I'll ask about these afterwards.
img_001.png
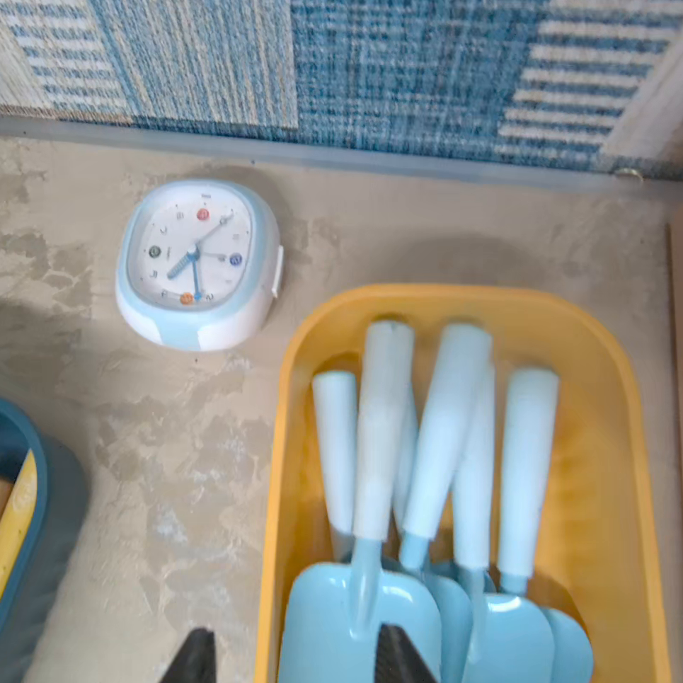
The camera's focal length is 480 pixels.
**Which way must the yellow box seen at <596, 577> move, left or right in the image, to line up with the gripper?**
left

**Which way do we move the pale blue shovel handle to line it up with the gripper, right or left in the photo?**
left

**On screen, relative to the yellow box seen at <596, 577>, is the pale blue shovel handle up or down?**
up

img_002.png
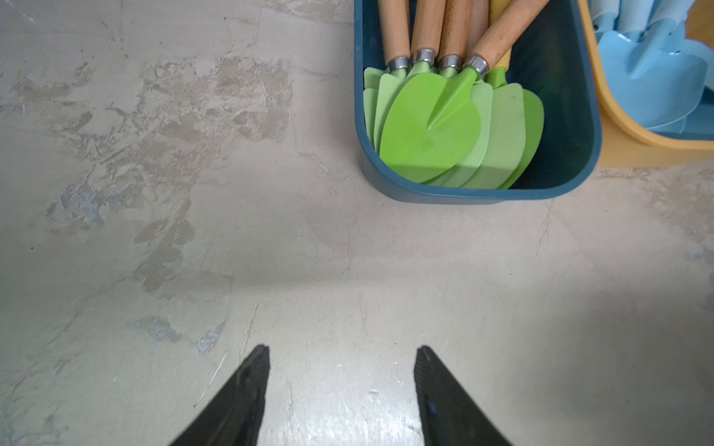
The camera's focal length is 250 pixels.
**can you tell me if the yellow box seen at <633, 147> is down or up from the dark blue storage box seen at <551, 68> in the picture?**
down

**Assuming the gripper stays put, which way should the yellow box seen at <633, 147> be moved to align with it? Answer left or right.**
left

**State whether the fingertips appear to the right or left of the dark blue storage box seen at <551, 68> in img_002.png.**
left

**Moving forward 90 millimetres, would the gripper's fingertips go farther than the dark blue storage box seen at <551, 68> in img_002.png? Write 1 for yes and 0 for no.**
0

